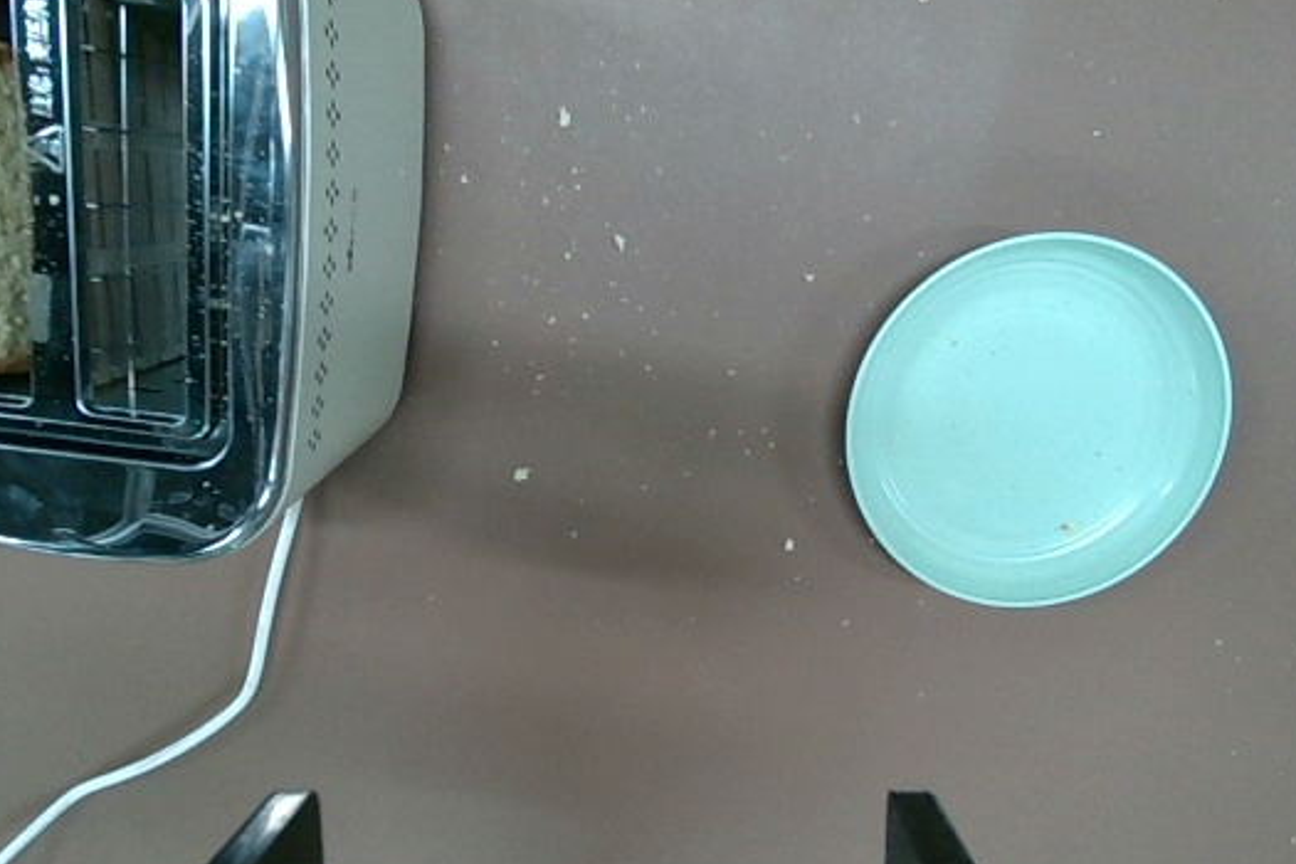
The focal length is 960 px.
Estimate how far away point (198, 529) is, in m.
0.33
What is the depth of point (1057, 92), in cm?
46.5
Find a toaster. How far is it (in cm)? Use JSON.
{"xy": [218, 43], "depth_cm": 28.8}
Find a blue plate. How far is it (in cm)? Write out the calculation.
Position in the image: (1040, 415)
Edges: (863, 507), (1216, 331)
Apparent span = sqrt((1216 - 863)^2 + (507 - 331)^2) = 394 px
Real span: about 19.7 cm
Depth = focal length * real span / apparent span = 960 * 19.7 / 394 = 48.0 cm
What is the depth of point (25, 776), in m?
0.57
